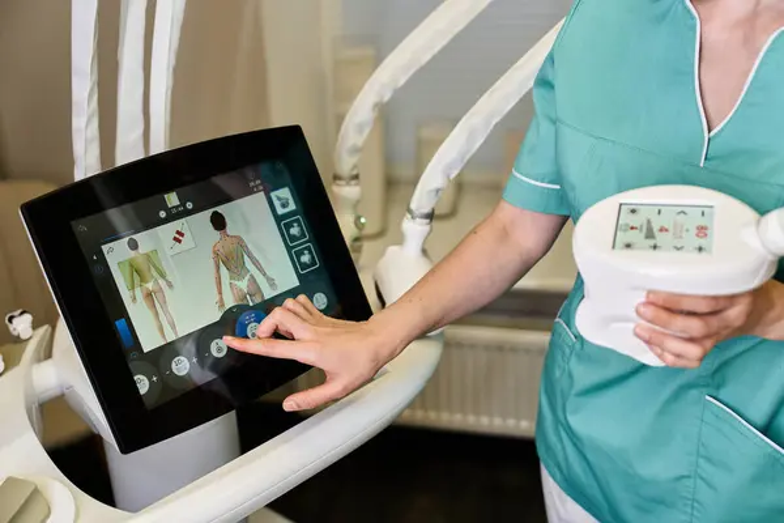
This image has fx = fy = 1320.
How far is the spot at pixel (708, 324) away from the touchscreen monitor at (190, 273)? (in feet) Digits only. 1.8
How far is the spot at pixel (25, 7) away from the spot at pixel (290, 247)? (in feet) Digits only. 2.5
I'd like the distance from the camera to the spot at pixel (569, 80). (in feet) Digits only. 4.5
